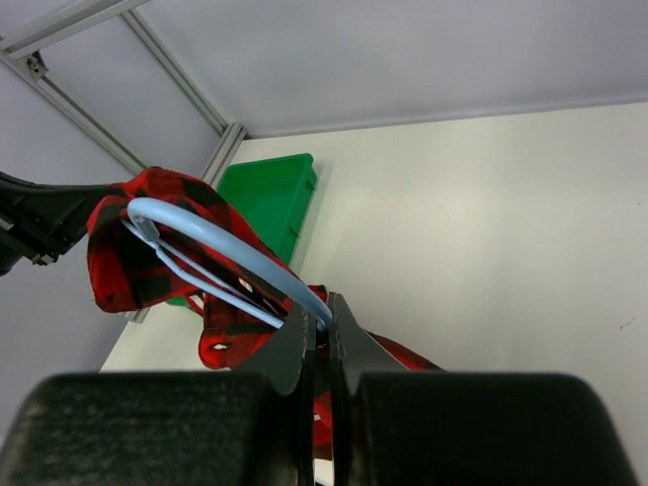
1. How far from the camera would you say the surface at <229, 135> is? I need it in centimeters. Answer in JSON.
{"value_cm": 111.0}
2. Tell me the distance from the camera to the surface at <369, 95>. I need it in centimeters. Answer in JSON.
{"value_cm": 87.7}
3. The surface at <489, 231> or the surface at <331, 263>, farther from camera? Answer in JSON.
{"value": "surface at <331, 263>"}
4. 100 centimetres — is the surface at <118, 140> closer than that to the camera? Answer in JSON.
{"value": true}
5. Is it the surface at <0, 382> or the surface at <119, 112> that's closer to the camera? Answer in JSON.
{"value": "surface at <0, 382>"}
